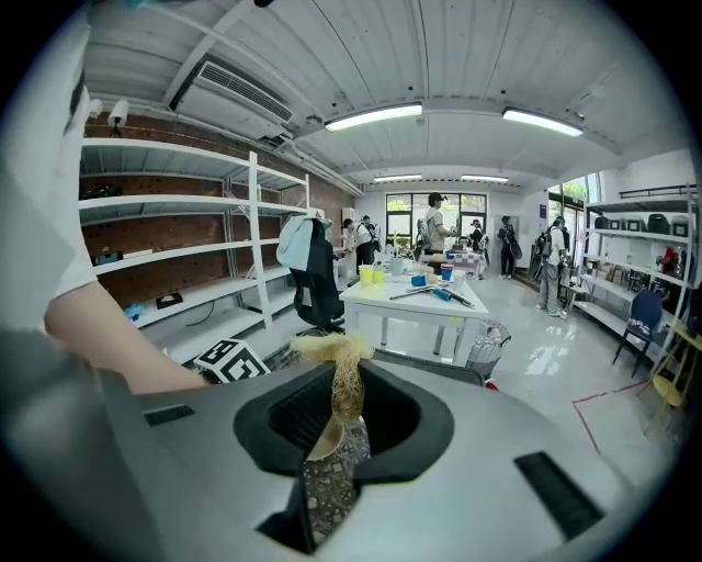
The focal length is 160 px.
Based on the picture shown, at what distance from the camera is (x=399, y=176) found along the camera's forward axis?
3.69m

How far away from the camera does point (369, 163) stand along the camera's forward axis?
11.623 ft

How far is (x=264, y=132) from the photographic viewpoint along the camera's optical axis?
1694mm

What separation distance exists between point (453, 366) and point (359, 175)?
5024mm

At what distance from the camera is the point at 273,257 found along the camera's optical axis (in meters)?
2.60

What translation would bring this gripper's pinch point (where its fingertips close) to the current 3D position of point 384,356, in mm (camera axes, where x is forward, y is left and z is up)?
(393, -125, -200)

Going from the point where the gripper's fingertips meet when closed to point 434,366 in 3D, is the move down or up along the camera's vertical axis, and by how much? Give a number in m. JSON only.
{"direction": "down", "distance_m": 0.211}

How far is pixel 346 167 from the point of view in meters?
3.79

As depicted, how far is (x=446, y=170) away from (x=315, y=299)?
4.55 m

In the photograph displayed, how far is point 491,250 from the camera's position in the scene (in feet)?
13.17

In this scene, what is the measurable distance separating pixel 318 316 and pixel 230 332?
95.8 cm

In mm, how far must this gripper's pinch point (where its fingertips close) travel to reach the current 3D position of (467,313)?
610

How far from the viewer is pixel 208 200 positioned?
1.11m

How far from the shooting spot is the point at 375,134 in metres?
2.41

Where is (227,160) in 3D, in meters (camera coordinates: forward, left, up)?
(1.188, 1.161, 1.131)

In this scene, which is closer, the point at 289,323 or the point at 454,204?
the point at 289,323

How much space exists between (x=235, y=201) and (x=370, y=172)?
378.0 centimetres

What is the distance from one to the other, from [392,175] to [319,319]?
450.9 cm

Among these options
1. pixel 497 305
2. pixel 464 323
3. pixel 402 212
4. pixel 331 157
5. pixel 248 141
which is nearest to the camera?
pixel 464 323

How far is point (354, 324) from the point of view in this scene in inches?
29.34

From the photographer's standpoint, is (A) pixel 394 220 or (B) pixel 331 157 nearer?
(B) pixel 331 157

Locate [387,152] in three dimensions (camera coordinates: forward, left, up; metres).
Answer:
(3.035, -0.863, 2.729)

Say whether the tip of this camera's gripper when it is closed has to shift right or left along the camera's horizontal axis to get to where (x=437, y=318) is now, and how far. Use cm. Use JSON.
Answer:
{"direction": "right", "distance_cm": 34.6}

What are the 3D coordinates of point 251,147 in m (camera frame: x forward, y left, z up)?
(1.906, 1.450, 1.967)

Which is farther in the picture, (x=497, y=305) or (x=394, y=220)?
(x=394, y=220)

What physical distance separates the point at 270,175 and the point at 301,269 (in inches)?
60.05

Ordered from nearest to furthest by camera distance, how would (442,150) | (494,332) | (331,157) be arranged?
1. (494,332)
2. (442,150)
3. (331,157)
